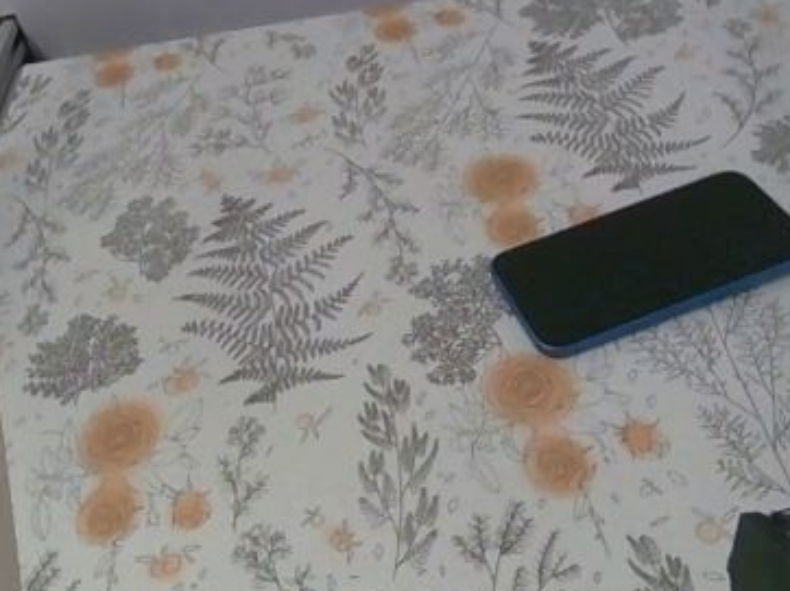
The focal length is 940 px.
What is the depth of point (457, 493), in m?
0.400
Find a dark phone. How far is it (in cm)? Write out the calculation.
Location: (655, 258)
Endpoints: (514, 312), (784, 212)
Apparent span = sqrt((784 - 514)^2 + (312 - 212)^2) = 288 px
Actual span ≈ 14.8 cm
Distance = focal length * actual span / apparent span = 940 * 14.8 / 288 = 48.3 cm
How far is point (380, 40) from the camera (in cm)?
65.3
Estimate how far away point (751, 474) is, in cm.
38.5
